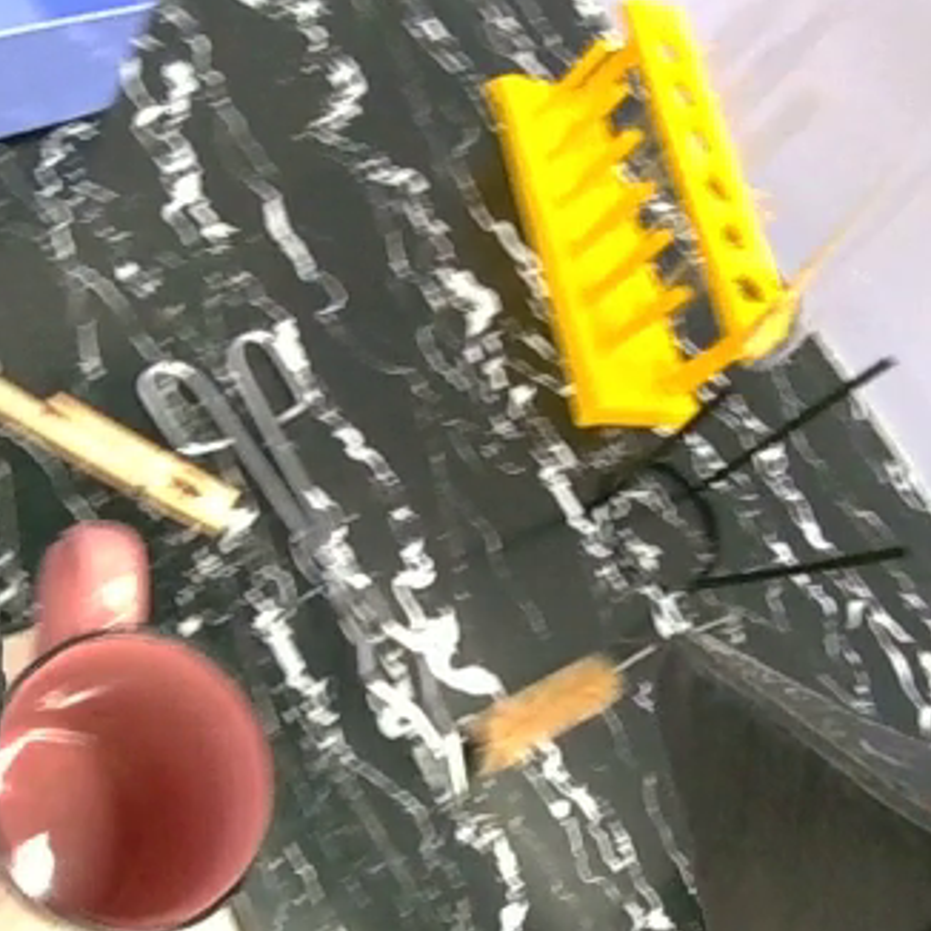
In a vertically flipped version of this photo, is the yellow holed rack at (x=632, y=375) on the right or left?
Answer: right
Would it be wrong to say the yellow holed rack at (x=632, y=375) is in the right half of the picture?
Answer: no
In an unaltered print of this photo, which half, right or left, should you tell a friend to check for the pink cup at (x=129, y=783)?
Answer: left
